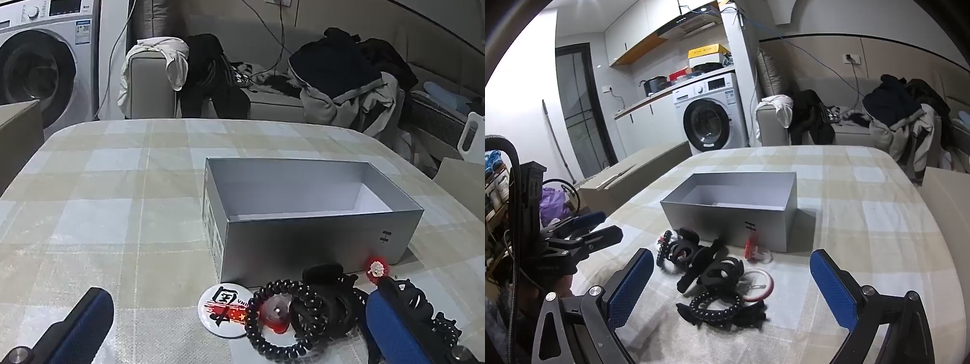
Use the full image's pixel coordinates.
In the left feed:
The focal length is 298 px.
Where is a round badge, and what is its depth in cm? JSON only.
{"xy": [225, 310], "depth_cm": 19.5}
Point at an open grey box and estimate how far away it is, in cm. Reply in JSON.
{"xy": [316, 235], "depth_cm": 21.0}
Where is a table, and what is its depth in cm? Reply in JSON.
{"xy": [105, 216], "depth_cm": 27.9}
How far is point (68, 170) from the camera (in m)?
0.348
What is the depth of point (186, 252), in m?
0.251
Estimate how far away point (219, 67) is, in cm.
125.7
